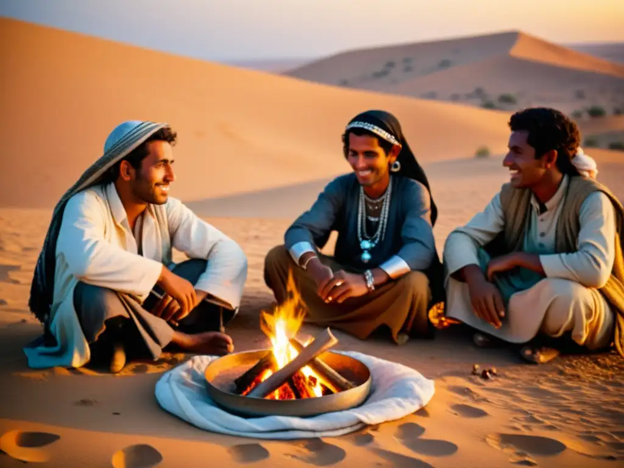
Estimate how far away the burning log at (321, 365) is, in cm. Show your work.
Edge pixels: (290, 340), (351, 388)
Actual size ≈ 41.2 cm
Apparent size = √((351 - 290)² + (388 - 340)²) = 78 px
Focal length ≈ 720 px
Depth = focal length · actual size / apparent size = 720 · 41.2 / 78 = 380.3 cm
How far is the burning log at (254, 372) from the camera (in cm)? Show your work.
Edge pixels: (235, 390), (273, 358)
Actual size ≈ 27.2 cm
Apparent size = √((273 - 235)² + (390 - 358)²) = 50 px
Depth = focal length · actual size / apparent size = 720 · 27.2 / 50 = 391.7 cm
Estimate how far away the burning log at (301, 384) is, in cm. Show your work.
Edge pixels: (287, 383), (315, 383)
Actual size ≈ 15.5 cm
Apparent size = 315 - 287 = 28 px
Depth = focal length · actual size / apparent size = 720 · 15.5 / 28 = 398.6 cm
